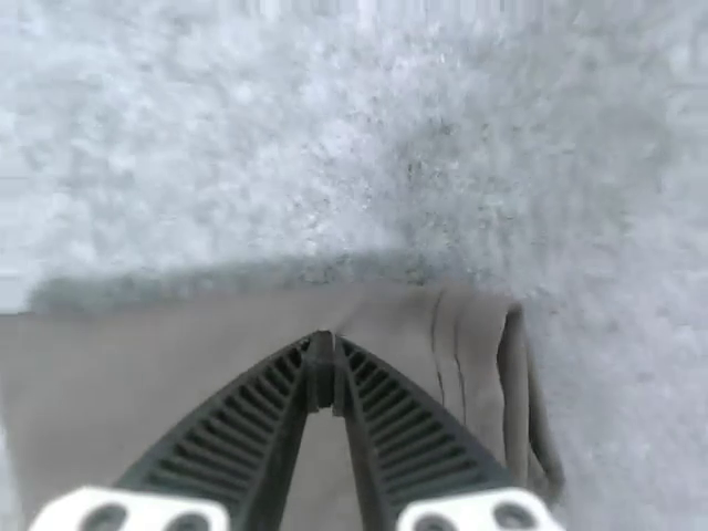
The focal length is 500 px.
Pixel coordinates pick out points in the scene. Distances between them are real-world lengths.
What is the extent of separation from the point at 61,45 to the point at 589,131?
0.564 ft

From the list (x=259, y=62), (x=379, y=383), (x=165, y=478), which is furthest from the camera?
(x=259, y=62)

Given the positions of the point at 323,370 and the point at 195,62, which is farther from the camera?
the point at 195,62

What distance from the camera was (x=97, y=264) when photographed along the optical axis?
17.0 cm

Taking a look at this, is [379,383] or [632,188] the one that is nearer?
[379,383]

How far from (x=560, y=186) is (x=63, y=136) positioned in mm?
164

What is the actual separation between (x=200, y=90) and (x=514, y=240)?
0.114 metres

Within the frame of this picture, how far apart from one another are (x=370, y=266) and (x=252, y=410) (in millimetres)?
79

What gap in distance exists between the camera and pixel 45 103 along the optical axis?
6.37 inches

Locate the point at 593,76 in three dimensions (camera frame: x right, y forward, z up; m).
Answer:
(0.073, 0.160, 0.060)

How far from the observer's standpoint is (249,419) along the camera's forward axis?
0.325 ft

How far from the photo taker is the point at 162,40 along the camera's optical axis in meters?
0.159

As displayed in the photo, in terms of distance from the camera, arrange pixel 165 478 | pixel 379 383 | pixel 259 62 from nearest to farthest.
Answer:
1. pixel 165 478
2. pixel 379 383
3. pixel 259 62

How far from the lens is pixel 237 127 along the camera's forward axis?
6.41 inches

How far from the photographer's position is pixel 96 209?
16.7cm

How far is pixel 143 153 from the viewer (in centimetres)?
16.4

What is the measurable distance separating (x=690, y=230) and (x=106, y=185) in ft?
0.641

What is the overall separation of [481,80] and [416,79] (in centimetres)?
2.1

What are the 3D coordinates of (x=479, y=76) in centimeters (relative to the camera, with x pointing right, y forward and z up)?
(3.7, 16.0, 6.0)

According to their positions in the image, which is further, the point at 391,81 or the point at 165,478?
the point at 391,81

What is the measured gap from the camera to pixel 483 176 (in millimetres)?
164

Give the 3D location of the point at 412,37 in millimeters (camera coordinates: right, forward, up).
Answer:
(15, 158, 72)

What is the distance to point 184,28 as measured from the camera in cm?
15.8
